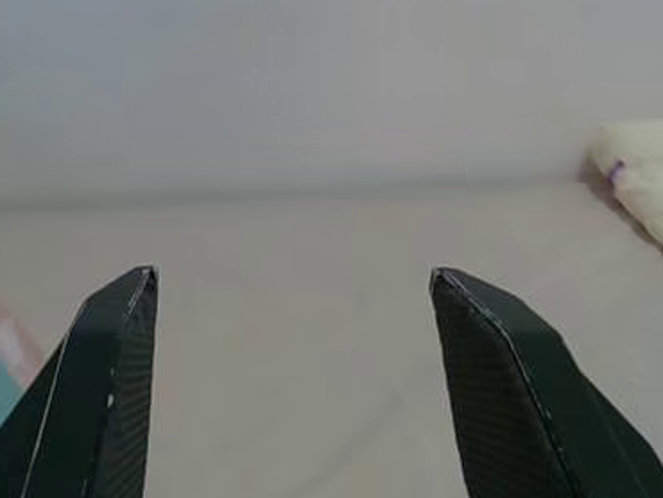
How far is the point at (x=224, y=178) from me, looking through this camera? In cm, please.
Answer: Somewhere near 87.4cm.
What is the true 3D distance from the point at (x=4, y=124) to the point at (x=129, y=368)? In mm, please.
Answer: I'd say 805mm.
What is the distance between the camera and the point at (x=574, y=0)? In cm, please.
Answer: Roughly 84.4cm from the viewpoint.
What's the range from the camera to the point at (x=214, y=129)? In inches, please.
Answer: Looks like 33.1in.
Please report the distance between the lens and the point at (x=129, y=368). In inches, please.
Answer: Roughly 3.4in from the viewpoint.
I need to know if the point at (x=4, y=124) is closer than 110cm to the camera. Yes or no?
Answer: Yes
